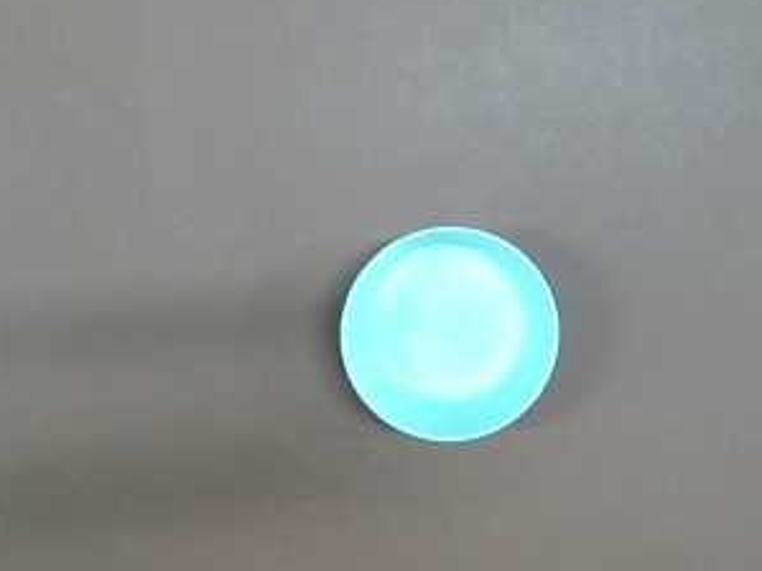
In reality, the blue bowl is 12.4 cm wide.
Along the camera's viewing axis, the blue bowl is 58.5 cm out.
